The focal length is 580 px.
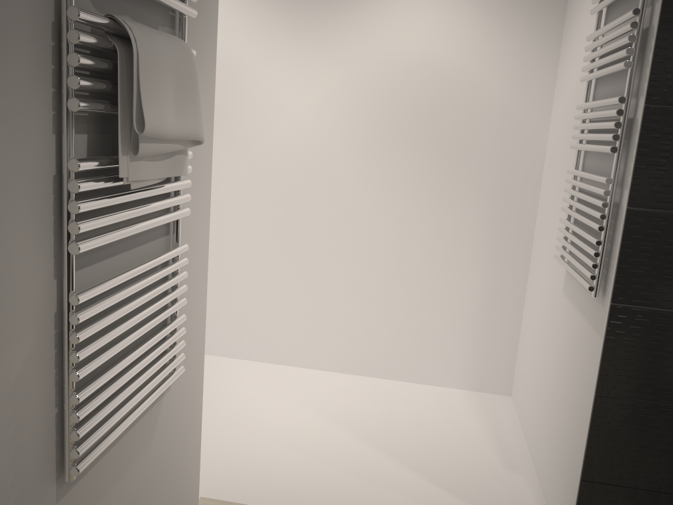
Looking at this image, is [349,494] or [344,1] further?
[344,1]

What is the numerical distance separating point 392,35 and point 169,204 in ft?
6.02

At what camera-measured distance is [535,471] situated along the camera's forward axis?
232 centimetres

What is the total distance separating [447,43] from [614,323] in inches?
62.9

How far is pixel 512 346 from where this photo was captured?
9.65ft

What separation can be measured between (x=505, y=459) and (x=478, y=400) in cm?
52

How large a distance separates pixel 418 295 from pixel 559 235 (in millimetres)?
952

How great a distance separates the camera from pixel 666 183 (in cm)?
160

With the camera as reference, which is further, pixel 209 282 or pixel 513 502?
pixel 209 282

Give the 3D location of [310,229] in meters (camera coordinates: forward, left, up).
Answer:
(3.00, 0.13, 0.02)

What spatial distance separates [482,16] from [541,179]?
0.81m

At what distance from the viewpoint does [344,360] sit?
10.1ft

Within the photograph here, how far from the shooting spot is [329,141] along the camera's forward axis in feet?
9.53

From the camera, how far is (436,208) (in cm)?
288

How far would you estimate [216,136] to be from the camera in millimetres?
2989

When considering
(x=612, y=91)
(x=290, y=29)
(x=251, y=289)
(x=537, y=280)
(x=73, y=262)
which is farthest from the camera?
(x=251, y=289)

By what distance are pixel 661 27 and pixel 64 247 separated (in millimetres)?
1533

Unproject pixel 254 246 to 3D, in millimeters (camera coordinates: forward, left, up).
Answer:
(3057, 429, -68)

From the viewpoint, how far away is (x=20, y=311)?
2.97 feet

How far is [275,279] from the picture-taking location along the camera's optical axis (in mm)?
3071

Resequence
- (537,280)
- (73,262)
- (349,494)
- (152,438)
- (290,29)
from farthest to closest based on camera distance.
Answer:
(290,29)
(537,280)
(349,494)
(152,438)
(73,262)

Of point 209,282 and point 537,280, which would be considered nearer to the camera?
point 537,280

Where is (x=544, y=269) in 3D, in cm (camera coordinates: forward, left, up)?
(254, -91, -16)
